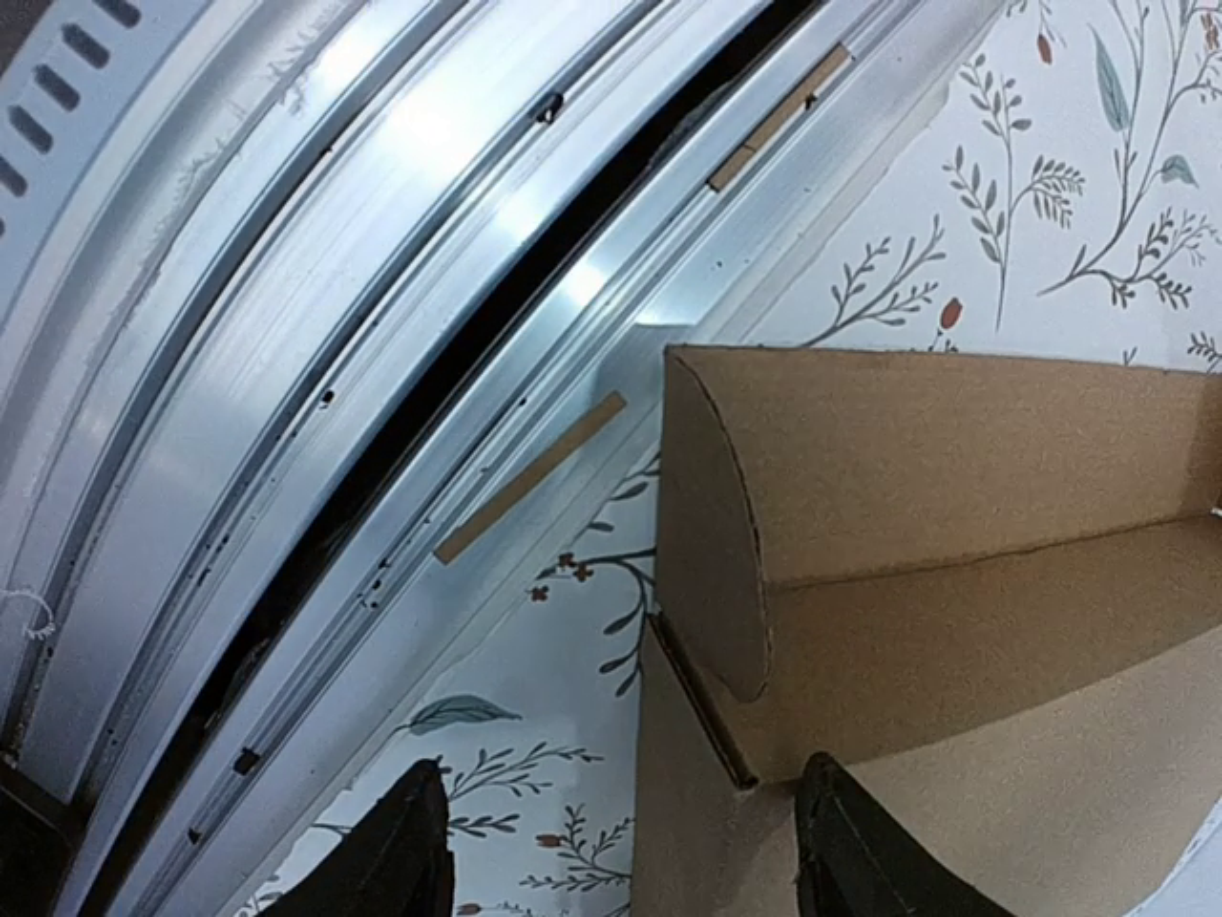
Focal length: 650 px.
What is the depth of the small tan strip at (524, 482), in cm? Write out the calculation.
Real size ≈ 6.0 cm
Opposite edges: (438, 558), (621, 397)
Apparent size = √((621 - 438)² + (558 - 397)²) = 244 px
Depth = focal length × real size / apparent size = 650 × 6.0 / 244 = 16.0 cm
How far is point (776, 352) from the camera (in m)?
0.137
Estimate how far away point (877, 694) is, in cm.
11.6
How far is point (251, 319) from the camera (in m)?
0.115
